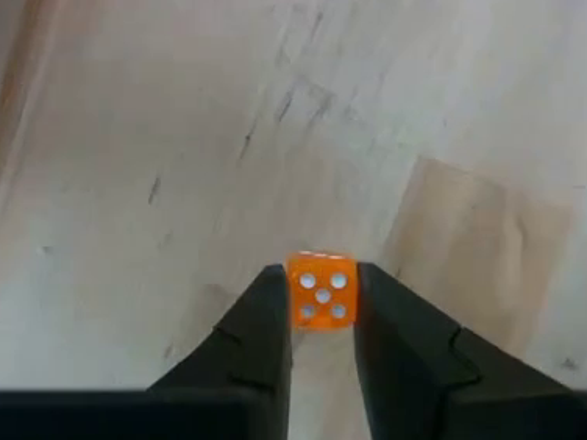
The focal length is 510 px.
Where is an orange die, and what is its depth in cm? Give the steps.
Pixel: (323, 283)
Edge pixels: (323, 253), (323, 330)
Size in pixels = 330 − 253 = 77 px
Actual size ≈ 1.6 cm
Depth = focal length × actual size / size in pixels = 510 × 1.6 / 77 = 10.6 cm
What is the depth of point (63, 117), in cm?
12.3
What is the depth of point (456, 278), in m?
0.128
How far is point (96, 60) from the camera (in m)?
0.123
